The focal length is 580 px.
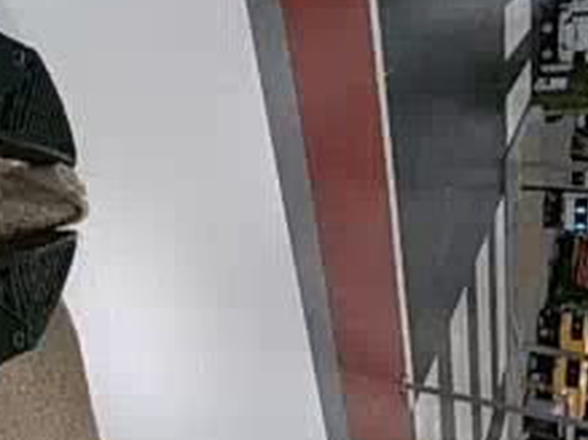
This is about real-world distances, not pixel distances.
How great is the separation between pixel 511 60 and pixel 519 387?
13.706 ft

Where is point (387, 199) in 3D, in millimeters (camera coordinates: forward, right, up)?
(3132, 497, 110)

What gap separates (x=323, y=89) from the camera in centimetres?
235.9

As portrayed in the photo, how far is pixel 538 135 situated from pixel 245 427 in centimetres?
809.3

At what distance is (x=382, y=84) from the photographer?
295.7 centimetres

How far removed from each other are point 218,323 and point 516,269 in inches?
289.24

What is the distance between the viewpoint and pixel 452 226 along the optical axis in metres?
4.432

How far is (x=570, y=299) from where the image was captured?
10.275m

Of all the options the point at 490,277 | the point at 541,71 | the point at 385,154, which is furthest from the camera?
the point at 541,71

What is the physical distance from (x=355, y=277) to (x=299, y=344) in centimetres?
235.4

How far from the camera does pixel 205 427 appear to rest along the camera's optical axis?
1.271ft

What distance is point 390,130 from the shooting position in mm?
3128

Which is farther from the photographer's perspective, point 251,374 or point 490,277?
point 490,277

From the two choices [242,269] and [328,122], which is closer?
[242,269]

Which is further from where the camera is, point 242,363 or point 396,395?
point 396,395

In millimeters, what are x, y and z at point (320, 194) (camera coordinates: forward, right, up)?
(2419, 108, 107)

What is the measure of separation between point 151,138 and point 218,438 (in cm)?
21.5

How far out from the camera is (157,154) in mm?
324

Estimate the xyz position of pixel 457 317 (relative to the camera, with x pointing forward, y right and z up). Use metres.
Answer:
(4.738, 1.304, -0.782)

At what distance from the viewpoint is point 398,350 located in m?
3.507

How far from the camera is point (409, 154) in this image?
3.436 m

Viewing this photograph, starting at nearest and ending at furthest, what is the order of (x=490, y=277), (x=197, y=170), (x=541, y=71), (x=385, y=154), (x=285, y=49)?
1. (x=197, y=170)
2. (x=285, y=49)
3. (x=385, y=154)
4. (x=490, y=277)
5. (x=541, y=71)

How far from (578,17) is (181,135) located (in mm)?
9212
